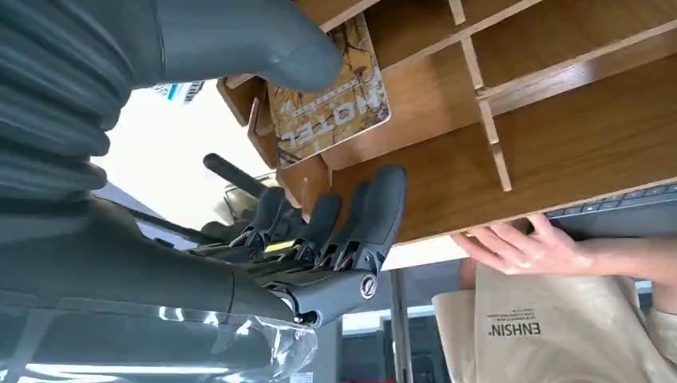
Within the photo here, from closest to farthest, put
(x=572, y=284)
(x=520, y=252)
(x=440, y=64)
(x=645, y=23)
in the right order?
(x=645, y=23) → (x=440, y=64) → (x=520, y=252) → (x=572, y=284)

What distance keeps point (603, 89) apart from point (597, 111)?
1.4 cm

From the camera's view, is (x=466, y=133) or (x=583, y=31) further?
(x=466, y=133)

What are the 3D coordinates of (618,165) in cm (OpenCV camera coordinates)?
(12.0, -1.2, 14.7)

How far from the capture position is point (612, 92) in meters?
0.164

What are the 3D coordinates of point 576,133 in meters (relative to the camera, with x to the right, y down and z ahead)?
(0.113, -0.029, 0.163)

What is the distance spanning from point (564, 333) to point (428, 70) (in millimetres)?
640

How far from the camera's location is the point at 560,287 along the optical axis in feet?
2.117

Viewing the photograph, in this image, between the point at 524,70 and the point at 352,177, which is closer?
the point at 524,70

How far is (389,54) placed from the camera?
143 mm

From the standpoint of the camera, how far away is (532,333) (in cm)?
63.4

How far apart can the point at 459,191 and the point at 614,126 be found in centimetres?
7.4

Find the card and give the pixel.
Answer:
(331, 96)

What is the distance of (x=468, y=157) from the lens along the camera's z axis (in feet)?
0.609

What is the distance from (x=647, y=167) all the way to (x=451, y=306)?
2.221 feet

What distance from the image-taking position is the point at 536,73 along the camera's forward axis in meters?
0.131

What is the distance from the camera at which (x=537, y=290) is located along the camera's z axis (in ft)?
2.189

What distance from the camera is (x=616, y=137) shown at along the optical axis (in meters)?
0.153
